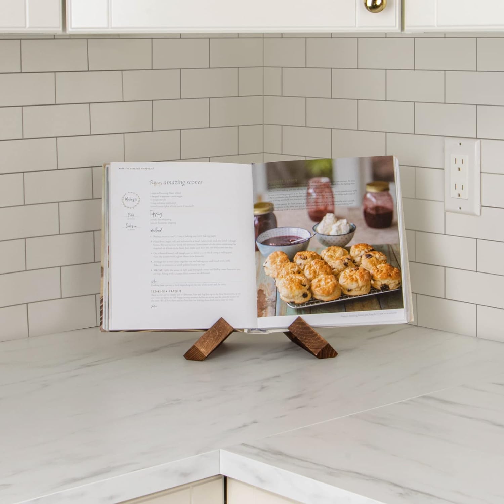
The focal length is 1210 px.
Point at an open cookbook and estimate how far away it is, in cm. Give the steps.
Location: (252, 244)
Endpoints: (103, 246), (404, 241)
Size in pixels = sqrt((404 - 103)^2 + (246 - 241)^2) = 301 px
Physical size ≈ 43.7 cm
Depth = focal length * physical size / size in pixels = 1210 * 43.7 / 301 = 175.7 cm
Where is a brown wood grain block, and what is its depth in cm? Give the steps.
Location: (309, 339)
Endpoints: (290, 325), (335, 356)
Size in pixels = sqrt((335 - 290)^2 + (356 - 325)^2) = 55 px
Physical size ≈ 7.9 cm
Depth = focal length * physical size / size in pixels = 1210 * 7.9 / 55 = 173.8 cm
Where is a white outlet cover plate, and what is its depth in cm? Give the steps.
Location: (472, 176)
Endpoints: (461, 138), (465, 213)
Size in pixels = sqrt((465 - 461)^2 + (213 - 138)^2) = 75 px
Physical size ≈ 11.4 cm
Depth = focal length * physical size / size in pixels = 1210 * 11.4 / 75 = 183.9 cm
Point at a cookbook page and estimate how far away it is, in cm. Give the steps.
Location: (331, 243)
Endpoints: (317, 160), (343, 325)
Size in pixels = sqrt((343 - 317)^2 + (325 - 160)^2) = 167 px
Physical size ≈ 24.4 cm
Depth = focal length * physical size / size in pixels = 1210 * 24.4 / 167 = 176.8 cm
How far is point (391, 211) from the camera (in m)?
1.77
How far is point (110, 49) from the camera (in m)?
1.91
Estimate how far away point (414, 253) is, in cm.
191.1
